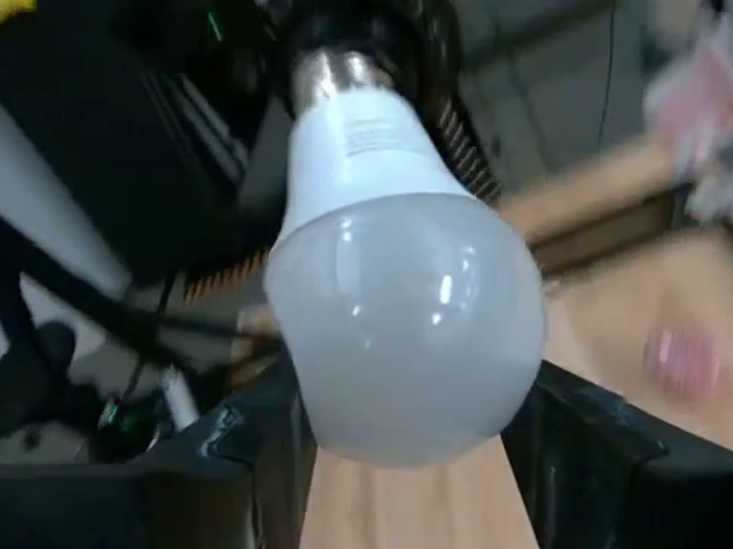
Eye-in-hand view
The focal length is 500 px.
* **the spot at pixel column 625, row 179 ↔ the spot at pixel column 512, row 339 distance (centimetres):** 71
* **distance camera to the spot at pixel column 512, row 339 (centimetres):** 8
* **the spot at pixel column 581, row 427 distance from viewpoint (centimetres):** 7
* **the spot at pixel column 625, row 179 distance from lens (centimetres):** 69
